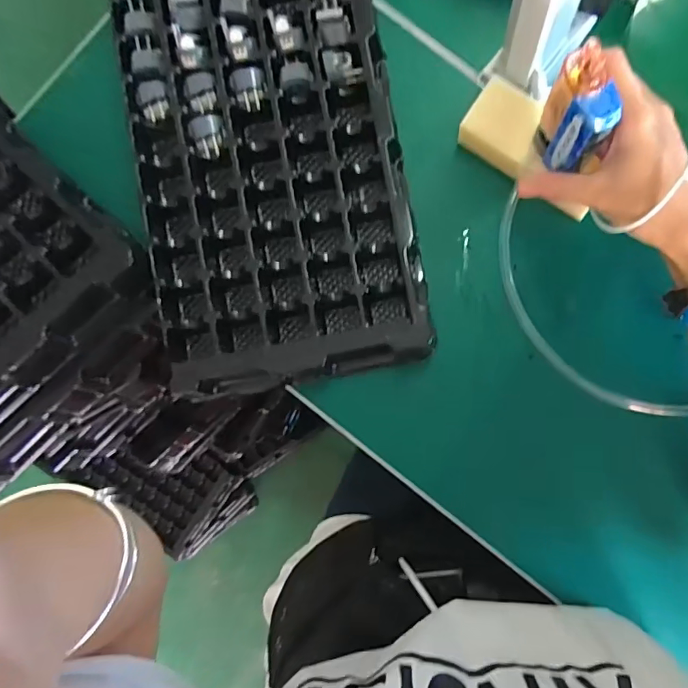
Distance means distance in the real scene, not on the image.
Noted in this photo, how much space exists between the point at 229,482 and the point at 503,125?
2.870 feet

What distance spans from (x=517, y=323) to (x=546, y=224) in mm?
86

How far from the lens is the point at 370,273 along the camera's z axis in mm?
408

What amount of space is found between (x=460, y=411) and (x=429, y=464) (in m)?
0.049

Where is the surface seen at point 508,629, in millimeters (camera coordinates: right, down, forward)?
(109, 189, 295)

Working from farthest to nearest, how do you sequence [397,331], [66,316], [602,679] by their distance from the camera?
[66,316]
[397,331]
[602,679]

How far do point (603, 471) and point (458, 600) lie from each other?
15.5 cm

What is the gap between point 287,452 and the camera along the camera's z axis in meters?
1.081

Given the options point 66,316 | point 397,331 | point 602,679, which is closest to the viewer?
point 602,679

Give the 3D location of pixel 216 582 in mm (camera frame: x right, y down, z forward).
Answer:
(-276, 543, 1135)

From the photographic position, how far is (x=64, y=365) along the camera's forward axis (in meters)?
0.410

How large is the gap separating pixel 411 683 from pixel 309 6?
479 mm

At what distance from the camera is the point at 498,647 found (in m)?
0.281

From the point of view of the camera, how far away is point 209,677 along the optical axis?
43.76 inches

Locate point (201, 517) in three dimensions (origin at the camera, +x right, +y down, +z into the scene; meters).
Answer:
(-0.277, 0.361, 1.047)

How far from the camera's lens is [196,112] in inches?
16.90

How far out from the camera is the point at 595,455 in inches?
14.24

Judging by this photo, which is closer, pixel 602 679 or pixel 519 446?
pixel 602 679

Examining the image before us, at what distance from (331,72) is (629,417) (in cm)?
35.8

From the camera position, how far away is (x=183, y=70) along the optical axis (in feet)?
1.421

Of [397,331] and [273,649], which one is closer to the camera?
[397,331]

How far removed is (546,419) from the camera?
1.215 feet

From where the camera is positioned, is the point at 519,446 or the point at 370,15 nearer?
the point at 519,446
